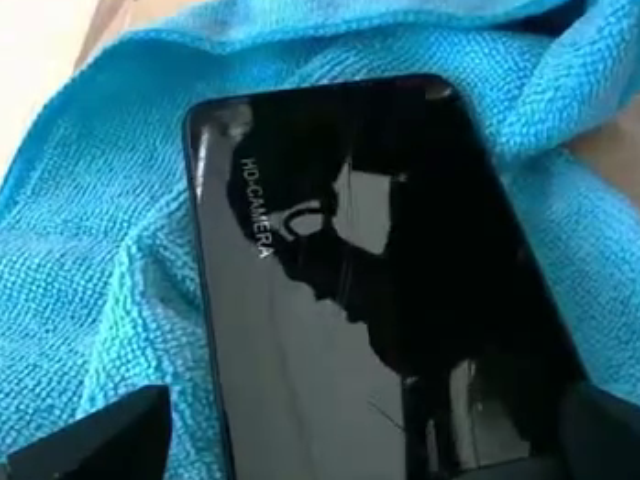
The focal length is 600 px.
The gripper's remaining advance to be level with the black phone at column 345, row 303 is 1.7 centimetres.
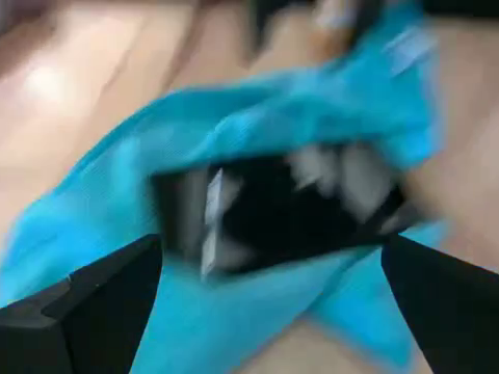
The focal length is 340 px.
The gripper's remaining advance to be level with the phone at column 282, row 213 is 8.2 centimetres.
